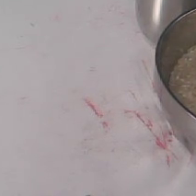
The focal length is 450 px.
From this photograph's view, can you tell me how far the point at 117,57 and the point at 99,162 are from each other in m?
0.141

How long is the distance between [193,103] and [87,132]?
0.314 feet

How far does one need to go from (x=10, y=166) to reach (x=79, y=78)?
4.96 inches

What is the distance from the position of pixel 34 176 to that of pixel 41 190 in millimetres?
21

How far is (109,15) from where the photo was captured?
540mm

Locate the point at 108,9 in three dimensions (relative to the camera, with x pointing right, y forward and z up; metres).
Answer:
(0.012, 0.549, 0.106)

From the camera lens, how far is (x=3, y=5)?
558 mm

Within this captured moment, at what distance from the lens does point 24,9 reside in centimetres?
55.2

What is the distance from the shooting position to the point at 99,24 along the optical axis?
528 millimetres

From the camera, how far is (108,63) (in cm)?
48.0

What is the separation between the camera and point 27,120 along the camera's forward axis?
1.383 feet

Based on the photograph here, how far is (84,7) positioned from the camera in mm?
551

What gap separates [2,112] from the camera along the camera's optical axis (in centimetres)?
42.8

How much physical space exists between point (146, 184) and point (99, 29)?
0.698ft

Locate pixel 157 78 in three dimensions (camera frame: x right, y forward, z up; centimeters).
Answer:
(4.7, 36.2, 1.5)

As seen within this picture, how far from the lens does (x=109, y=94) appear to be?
446mm

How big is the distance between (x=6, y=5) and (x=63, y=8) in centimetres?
7.2

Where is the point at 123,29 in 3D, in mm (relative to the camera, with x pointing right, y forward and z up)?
(29, 520, 77)
